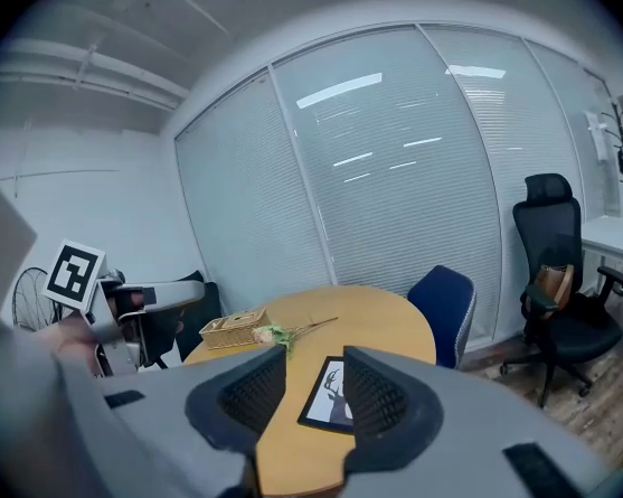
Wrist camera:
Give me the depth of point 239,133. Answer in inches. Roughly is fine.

39

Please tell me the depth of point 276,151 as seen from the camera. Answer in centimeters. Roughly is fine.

95

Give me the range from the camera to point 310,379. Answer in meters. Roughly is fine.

0.36

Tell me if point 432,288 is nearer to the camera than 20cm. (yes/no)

No.

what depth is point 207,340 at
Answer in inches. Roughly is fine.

23

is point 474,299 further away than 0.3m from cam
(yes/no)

Yes.

